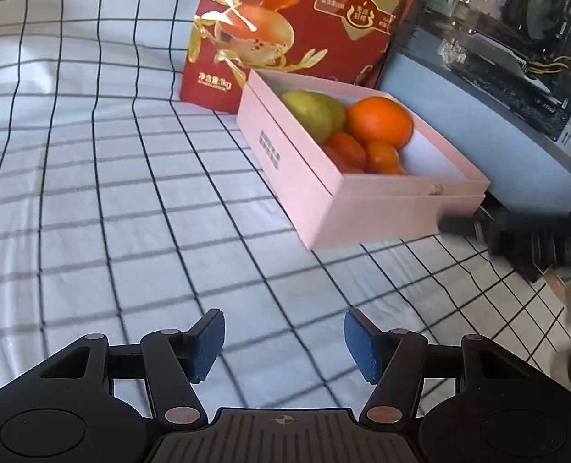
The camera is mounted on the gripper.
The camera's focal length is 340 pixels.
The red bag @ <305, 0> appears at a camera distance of 30 cm.
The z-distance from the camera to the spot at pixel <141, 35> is 34 cm.
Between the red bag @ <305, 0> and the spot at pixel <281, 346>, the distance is 33 cm.
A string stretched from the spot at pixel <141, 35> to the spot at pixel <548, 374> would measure 56 cm.
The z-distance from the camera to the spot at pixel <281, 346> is 19 cm.
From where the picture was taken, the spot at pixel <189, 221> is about 24 cm away.
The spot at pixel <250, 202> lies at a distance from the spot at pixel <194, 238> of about 6 cm.
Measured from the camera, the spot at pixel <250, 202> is 28 cm away.
